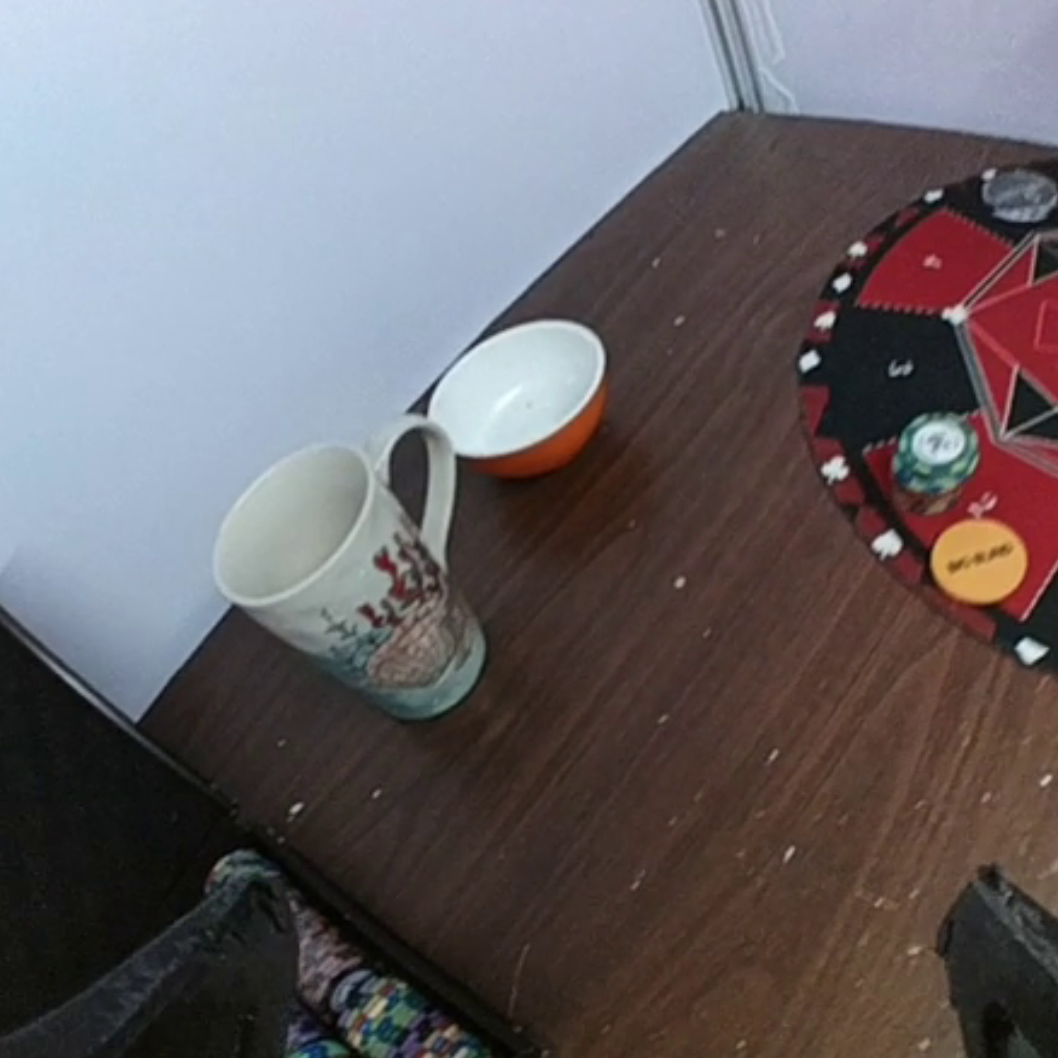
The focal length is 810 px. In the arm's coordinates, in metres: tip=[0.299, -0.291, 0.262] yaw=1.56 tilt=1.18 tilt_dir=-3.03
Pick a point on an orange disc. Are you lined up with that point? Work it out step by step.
Orange disc: at (979, 559)
Spot straight below the gripper: (811, 1045)
Gap right in the image ≈ 0.112 m
Gap up in the image ≈ 0.212 m
Image right, in the arm's axes = (cos(yaw), sin(yaw)) = (cos(1.56), sin(1.56)) = (0.011, 1.000)
Image up, in the arm's axes = (-sin(yaw), cos(yaw)) = (-1.000, 0.011)
Move = gap right × image right + gap up × image up = 0.112 × (0.011, 1.000) + 0.212 × (-1.000, 0.011) = (-0.211, 0.114) m
Goal = tip + move = (0.299, -0.291) + (-0.211, 0.114) = (0.088, -0.177) m
Distance to move = √((-0.211)² + 0.114²) = 0.240 m
Lined up (within 0.02 m)? 0.240 ≥ 0.02, so no
